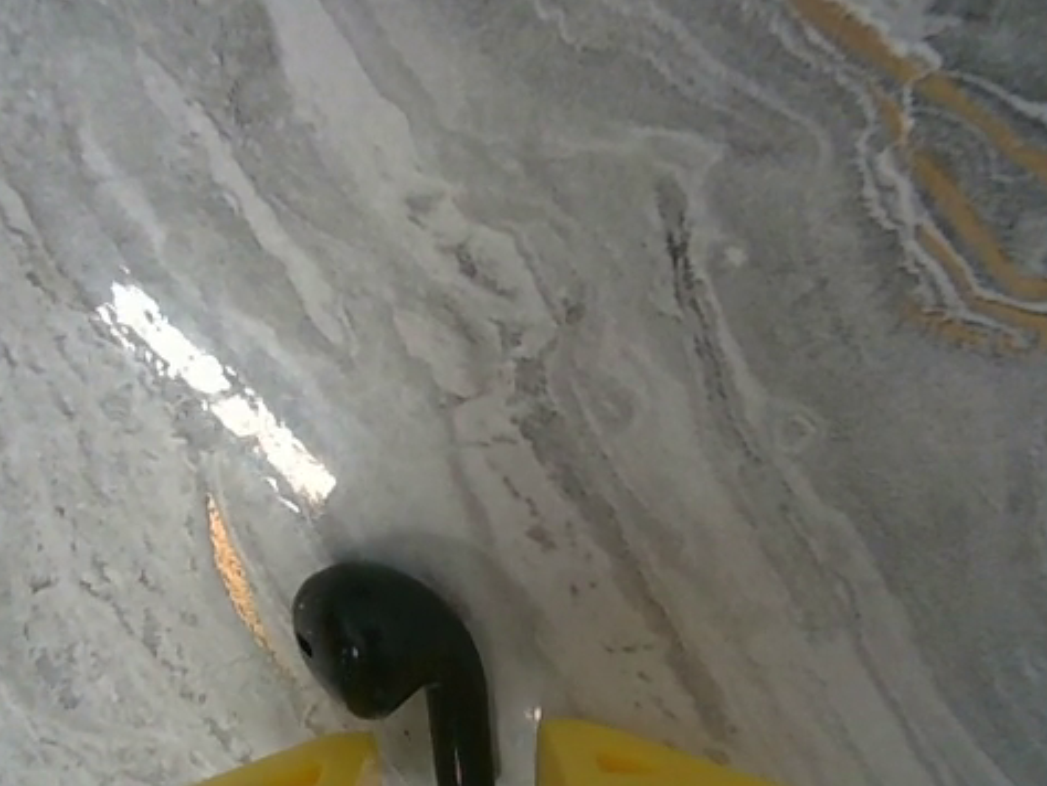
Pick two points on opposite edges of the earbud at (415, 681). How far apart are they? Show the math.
Physical size ≈ 1.3 cm
Endpoints: (375, 719), (469, 632)
Apparent size = √((469 − 375)² + (719 − 632)²) = 128 px
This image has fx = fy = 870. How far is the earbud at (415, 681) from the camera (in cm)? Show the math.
Distance = focal length × physical size / apparent size = 870 × 1.3 / 128 = 8.8 cm
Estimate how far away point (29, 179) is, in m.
0.087
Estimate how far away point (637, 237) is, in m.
0.077
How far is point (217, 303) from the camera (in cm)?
8.7
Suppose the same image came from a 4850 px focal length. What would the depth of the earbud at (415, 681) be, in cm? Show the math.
Distance = focal length × physical size / apparent size = 4850 × 1.3 / 128 = 49.3 cm
